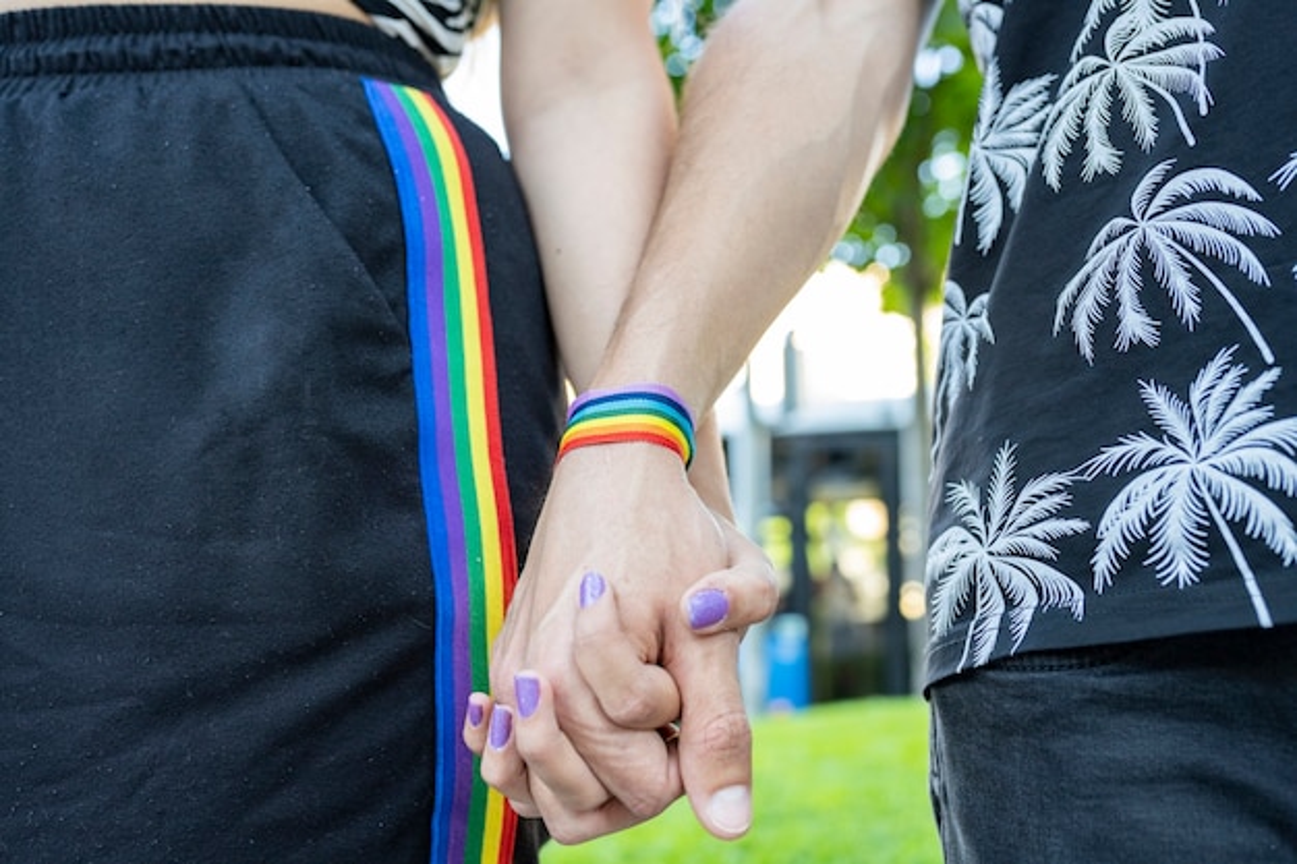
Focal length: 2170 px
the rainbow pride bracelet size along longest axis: 6.0 cm
